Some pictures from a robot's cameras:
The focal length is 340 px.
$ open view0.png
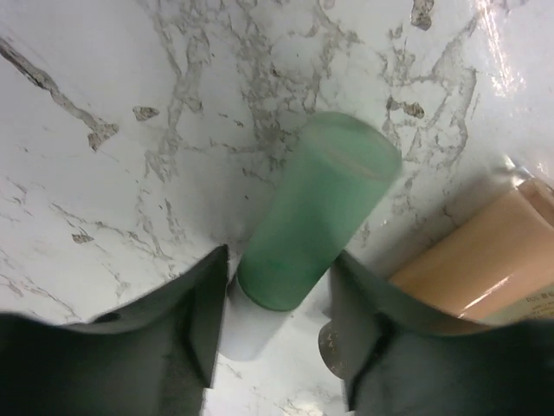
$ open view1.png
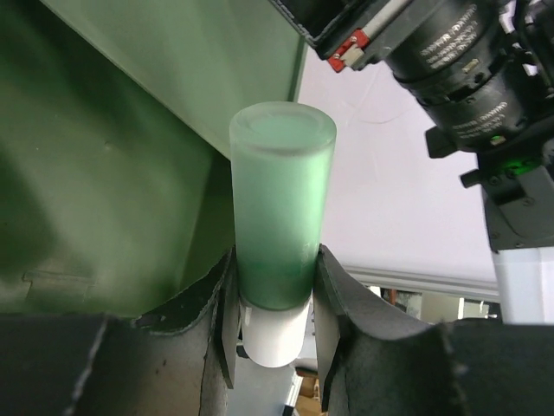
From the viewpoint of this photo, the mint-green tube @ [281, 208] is 9.9 cm away.
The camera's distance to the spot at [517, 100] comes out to 18.6 cm.
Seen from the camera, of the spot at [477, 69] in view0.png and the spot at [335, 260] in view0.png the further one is the spot at [335, 260] in view0.png.
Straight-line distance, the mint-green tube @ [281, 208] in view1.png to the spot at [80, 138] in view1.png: 13.3 cm.
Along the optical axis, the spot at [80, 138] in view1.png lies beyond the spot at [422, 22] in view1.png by 2.7 cm.
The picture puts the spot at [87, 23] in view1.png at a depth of 10.6 cm.
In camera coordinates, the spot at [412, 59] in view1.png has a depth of 16.9 cm.
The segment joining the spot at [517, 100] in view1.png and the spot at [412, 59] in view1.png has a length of 6.8 cm.
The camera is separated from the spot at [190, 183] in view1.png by 25.2 cm.
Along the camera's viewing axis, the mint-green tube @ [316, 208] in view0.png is 10.6 cm out.
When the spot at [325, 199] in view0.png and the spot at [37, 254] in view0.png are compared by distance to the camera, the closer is the spot at [325, 199] in view0.png.
